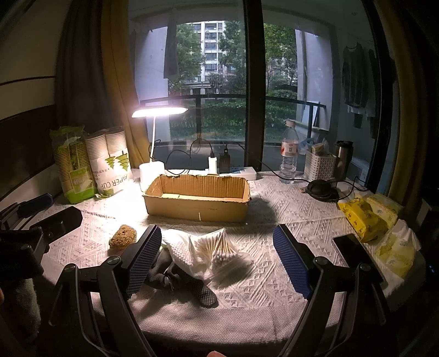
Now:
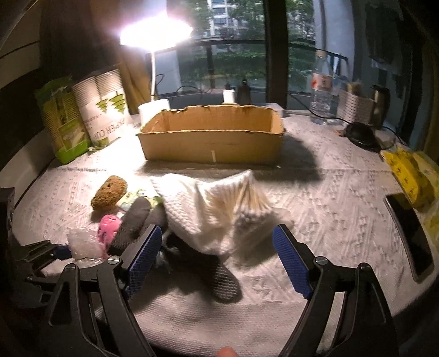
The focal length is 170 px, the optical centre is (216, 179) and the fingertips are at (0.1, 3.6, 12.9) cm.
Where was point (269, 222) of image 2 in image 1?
[235, 261]
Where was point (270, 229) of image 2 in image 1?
[236, 265]
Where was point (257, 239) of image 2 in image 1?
[227, 271]
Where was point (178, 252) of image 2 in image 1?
[179, 277]
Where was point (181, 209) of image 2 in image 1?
[182, 252]
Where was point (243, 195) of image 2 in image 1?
[218, 244]
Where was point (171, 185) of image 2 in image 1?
[173, 237]
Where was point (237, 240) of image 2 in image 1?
[214, 271]
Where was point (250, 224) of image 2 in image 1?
[222, 262]
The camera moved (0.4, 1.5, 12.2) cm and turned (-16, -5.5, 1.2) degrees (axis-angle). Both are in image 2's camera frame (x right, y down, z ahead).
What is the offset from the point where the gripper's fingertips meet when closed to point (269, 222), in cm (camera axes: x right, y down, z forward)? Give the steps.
In image 1: (235, 261)
Lens distortion: too large to triangulate
Estimated depth ≈ 17.9 cm
Right of the camera ≈ 5.9 cm
Down from the camera ≈ 4.8 cm
From the fingertips = (right, down, depth) - fingertips = (5.9, 4.8, 17.9) - (0.1, 3.6, 12.9) = (5.8, 1.2, 5.0) cm
Between the fingers? no
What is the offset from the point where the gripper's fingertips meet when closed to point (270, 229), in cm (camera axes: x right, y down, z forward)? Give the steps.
In image 1: (236, 265)
Lens distortion: large, but it mostly cancels out here
Corrected for the turn = (236, 265) rotated by (16, 5.5, -1.2) degrees = (251, 212)
Shift in x = 251 - 270 = -19 px
Pixels from centre = 251 - 216 = 35 px
Depth = (focal length × move right - pixels from centre × move ahead) / shift = (170 × 0.4 - 35 × 12.2) / (-19) = (68 - 427) / (-19) = -359 / (-19) = 18.9 cm
Right of the camera ≈ 6.5 cm
Down from the camera ≈ 6.0 cm
From the fingertips = (right, down, depth) - fingertips = (6.5, 6.0, 18.9) - (0.1, 3.6, 12.9) = (6.4, 2.4, 6.0) cm
Between the fingers? no
